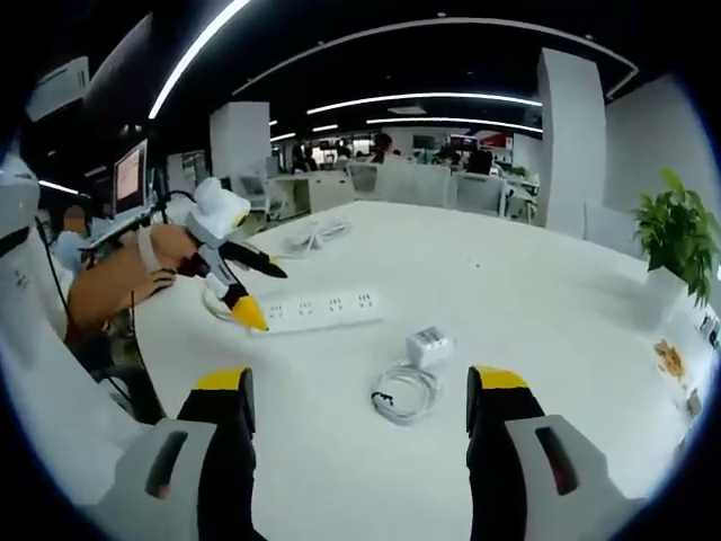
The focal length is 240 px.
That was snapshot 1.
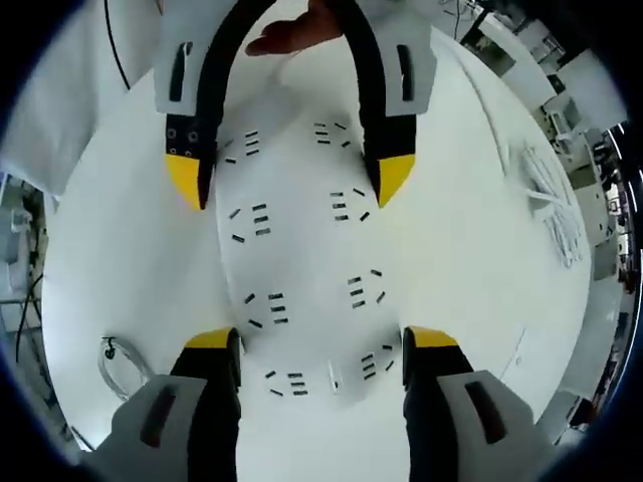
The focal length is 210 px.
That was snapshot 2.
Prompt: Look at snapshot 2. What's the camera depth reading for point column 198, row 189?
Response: It's roughly 101 millimeters from the lens.

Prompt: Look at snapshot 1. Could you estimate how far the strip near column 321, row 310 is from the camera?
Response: 342 millimeters from the camera.

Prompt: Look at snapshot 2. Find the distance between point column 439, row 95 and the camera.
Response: 165 millimeters from the camera.

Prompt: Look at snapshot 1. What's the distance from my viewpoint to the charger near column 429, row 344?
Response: I'd say 253 millimeters.

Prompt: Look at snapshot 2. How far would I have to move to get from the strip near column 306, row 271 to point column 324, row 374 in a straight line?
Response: 56 millimeters

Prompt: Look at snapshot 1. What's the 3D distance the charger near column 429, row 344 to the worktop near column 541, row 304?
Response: The distance is about 278 millimeters.

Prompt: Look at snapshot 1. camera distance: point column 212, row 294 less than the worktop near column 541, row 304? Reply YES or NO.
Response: NO

